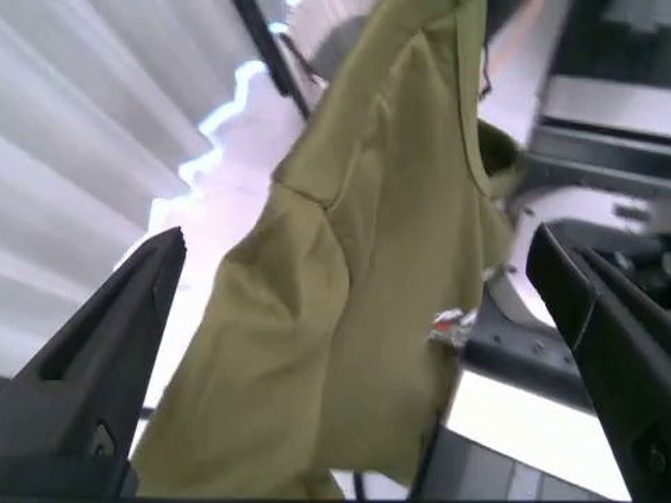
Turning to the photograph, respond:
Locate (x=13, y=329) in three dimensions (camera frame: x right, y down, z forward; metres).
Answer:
(-0.872, 0.210, 1.190)

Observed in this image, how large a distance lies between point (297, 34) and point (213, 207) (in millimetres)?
627

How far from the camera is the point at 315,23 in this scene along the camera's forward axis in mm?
1149

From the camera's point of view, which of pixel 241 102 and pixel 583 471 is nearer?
pixel 583 471

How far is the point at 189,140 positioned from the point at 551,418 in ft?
4.585

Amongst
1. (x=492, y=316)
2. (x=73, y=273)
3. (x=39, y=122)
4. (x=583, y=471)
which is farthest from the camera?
(x=73, y=273)

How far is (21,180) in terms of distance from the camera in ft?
3.616

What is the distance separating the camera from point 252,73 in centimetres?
168.7

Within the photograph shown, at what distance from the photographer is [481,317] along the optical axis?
42.0cm

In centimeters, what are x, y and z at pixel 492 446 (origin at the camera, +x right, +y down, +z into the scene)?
(12.3, 15.3, 35.8)

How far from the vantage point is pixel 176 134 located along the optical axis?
144.5 cm

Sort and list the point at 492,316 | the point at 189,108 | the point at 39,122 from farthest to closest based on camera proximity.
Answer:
the point at 189,108
the point at 39,122
the point at 492,316

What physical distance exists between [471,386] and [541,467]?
2.95 inches

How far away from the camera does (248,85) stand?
167.5 cm

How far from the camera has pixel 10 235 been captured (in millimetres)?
1103

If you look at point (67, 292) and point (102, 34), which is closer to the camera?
point (102, 34)

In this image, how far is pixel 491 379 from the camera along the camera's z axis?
381 millimetres

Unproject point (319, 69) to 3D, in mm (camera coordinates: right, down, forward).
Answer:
(-44, -483, 1207)

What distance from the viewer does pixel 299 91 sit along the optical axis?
964 millimetres

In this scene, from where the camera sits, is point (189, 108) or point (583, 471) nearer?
point (583, 471)

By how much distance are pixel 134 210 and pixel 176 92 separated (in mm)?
392

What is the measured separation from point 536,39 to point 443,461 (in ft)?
4.712

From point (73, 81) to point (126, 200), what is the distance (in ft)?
1.282
